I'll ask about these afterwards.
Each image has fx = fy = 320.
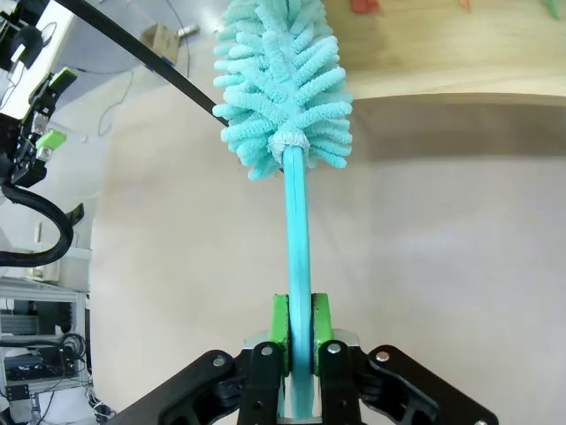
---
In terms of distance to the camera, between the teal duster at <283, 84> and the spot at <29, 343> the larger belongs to the spot at <29, 343>.
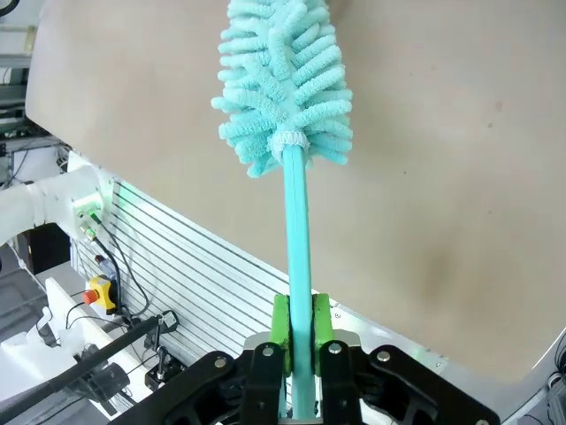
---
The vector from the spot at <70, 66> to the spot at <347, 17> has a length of 64.2 cm.
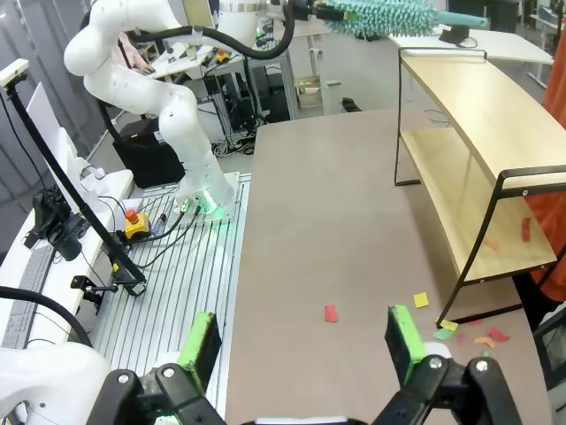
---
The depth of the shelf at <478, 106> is 35.3 cm.
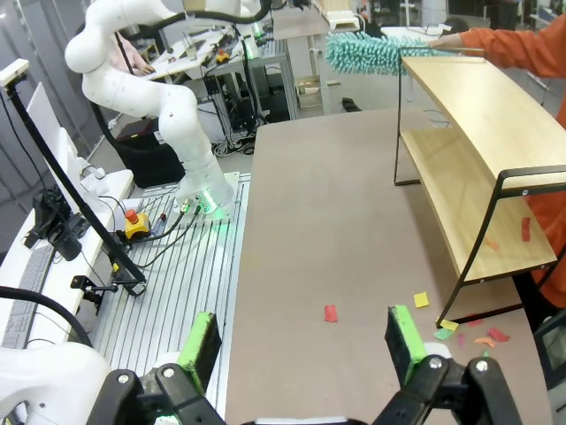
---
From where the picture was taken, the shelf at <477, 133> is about 32.6 cm away.
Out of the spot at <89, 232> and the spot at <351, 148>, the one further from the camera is the spot at <89, 232>.
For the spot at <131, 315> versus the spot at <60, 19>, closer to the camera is the spot at <131, 315>.
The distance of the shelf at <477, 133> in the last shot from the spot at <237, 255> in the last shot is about 75.8 cm.
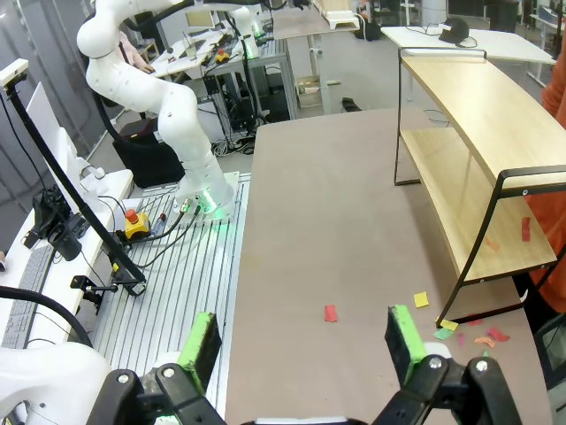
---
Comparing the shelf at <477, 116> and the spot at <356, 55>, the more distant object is the spot at <356, 55>.
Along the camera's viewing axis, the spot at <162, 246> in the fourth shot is 105.2 cm out.
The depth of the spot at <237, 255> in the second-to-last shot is 96.3 cm.
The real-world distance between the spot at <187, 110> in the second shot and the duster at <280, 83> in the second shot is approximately 35.3 cm.
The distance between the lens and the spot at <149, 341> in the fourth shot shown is 80.7 cm.
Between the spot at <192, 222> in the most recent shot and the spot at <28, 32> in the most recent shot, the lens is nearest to the spot at <192, 222> in the most recent shot.
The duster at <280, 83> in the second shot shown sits 13.8 cm from the camera.
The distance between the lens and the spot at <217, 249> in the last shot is 96.9 cm.
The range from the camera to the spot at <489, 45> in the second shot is 23.5 cm.
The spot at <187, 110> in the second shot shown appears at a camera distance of 45.0 cm.
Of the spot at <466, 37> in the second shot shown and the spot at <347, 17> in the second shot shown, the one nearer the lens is the spot at <466, 37> in the second shot shown.
